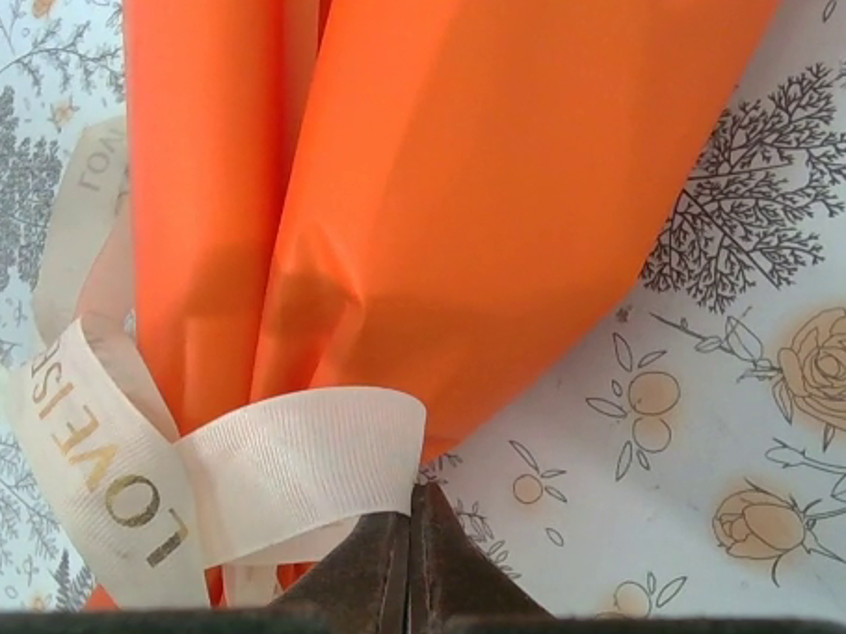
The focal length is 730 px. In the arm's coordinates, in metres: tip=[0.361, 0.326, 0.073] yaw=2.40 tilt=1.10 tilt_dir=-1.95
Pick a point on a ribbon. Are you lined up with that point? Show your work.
Ribbon: at (298, 471)
Where the gripper would land if lowered straight down: (413, 496)
Offset right in the picture: about -0.004 m
Offset up in the picture: about 0.004 m
Picture right, in the arm's axes = (cos(yaw), sin(yaw)) = (cos(2.40), sin(2.40)) = (-0.737, 0.675)
Picture up, in the arm's axes = (-sin(yaw), cos(yaw)) = (-0.675, -0.737)
Move = offset right * picture right + offset up * picture up = -0.004 * (-0.737, 0.675) + 0.004 * (-0.675, -0.737) = (0.000, -0.006) m
New position = tip + move = (0.361, 0.326) + (0.000, -0.006) = (0.361, 0.320) m
Distance to move = sqrt(0.000^2 + (-0.006)^2) = 0.006 m
Lined up (within 0.02 m)? 0.006 < 0.02, so yes
